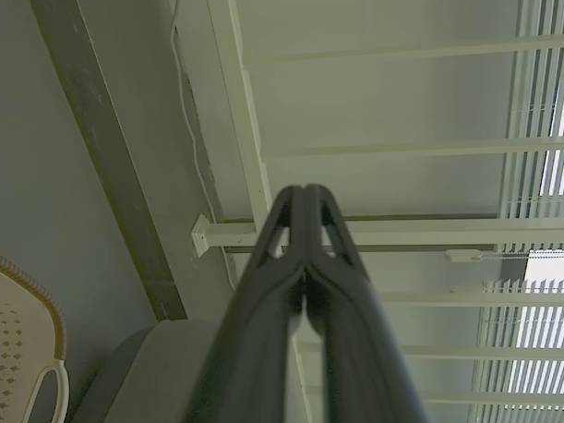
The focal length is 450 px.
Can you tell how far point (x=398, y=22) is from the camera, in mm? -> It's 915 mm away.
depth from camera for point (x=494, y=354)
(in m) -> Maybe 1.182 m.
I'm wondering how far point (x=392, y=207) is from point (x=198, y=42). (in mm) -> approx 615 mm
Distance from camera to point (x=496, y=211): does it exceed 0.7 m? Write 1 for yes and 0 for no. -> 1
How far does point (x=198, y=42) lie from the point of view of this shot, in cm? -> The camera is 98.1 cm from point (x=198, y=42).
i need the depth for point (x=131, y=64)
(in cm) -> Its depth is about 77.0 cm.
